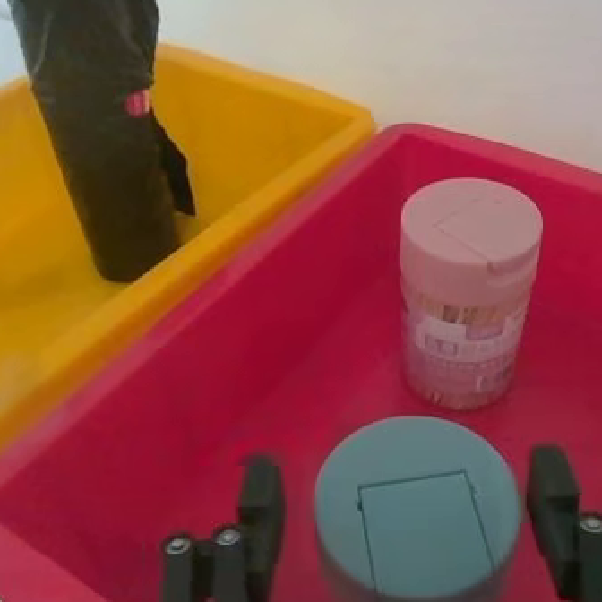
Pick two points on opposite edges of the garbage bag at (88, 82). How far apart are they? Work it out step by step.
Actual span ~ 4.5 cm
Endpoints: (36, 97), (152, 65)
Span in the image = sqrt((152 - 36)**2 + (97 - 65)**2) = 120 px
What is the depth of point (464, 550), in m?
0.156
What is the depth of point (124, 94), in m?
0.268
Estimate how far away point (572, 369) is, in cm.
30.0
